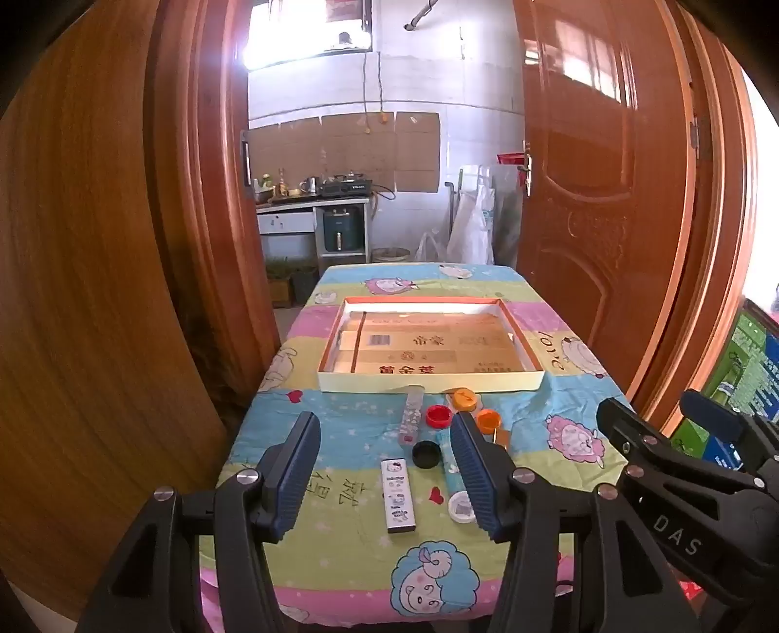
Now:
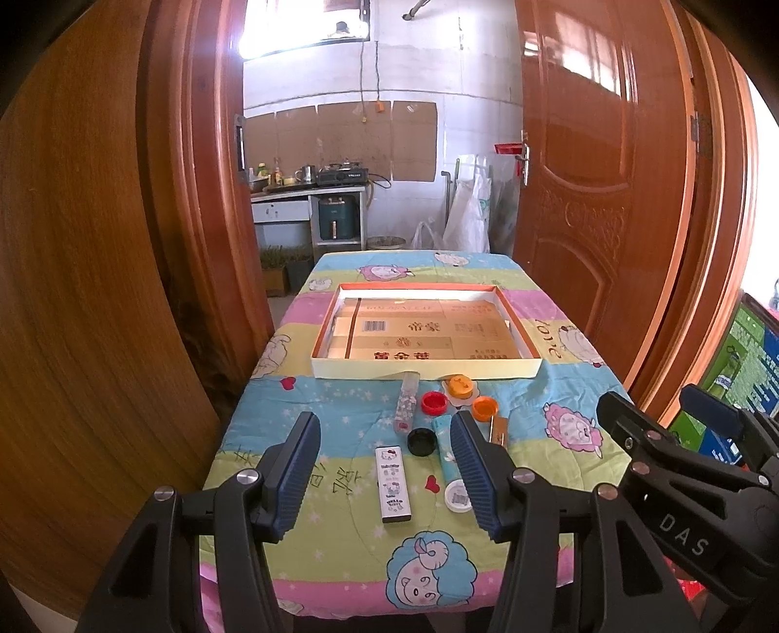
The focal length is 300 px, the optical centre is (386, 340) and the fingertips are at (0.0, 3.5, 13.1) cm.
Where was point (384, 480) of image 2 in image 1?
[389, 491]
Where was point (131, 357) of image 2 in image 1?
[141, 372]
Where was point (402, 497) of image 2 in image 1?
[407, 508]
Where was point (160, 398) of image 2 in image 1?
[169, 411]
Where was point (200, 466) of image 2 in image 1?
[207, 475]
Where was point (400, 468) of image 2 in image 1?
[405, 480]
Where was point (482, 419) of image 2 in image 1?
[486, 432]
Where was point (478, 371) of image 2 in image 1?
[481, 384]
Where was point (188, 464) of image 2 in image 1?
[196, 473]
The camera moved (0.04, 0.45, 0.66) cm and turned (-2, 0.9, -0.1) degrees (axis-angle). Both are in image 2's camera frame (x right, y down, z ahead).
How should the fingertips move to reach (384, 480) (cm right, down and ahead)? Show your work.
Same point in image 1: (389, 491)
Lens distortion: small
Without the rotation = (389, 491) rotated by (2, -0.9, 0.1) degrees = (384, 478)
Shift in y = 478 - 480 = -2 px, too small to triangulate
Depth by eye ~ 25.0 cm
Right of the camera ~ -0.3 cm
Down from the camera ~ 12.6 cm
From the fingertips = (right, down, depth) - fingertips = (-0.3, 12.6, 25.0) - (0.0, 3.5, 13.1) = (-0.3, 9.1, 11.9) cm
Between the fingers? no
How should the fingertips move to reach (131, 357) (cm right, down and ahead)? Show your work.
Same point in image 1: (141, 372)
Lens distortion: too large to triangulate
Depth by eye ~ 17.7 cm
Right of the camera ~ -20.8 cm
Down from the camera ~ 1.4 cm
From the fingertips = (right, down, depth) - fingertips = (-20.8, 1.4, 17.7) - (0.0, 3.5, 13.1) = (-20.8, -2.1, 4.6) cm
Between the fingers? no
